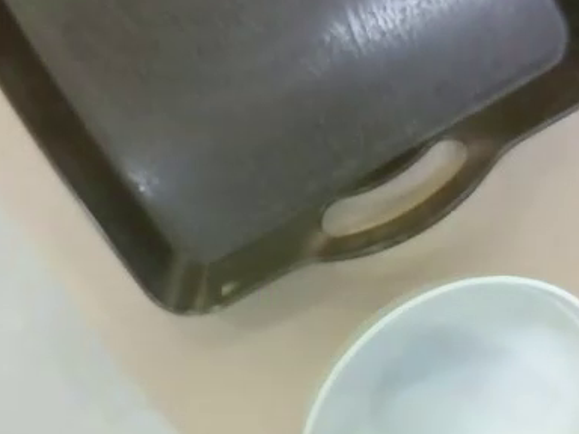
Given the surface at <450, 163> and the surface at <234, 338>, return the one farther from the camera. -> surface at <234, 338>
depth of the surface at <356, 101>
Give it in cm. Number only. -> 27.5
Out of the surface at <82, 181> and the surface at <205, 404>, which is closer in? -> surface at <82, 181>
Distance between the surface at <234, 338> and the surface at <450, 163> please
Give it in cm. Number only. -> 16.4
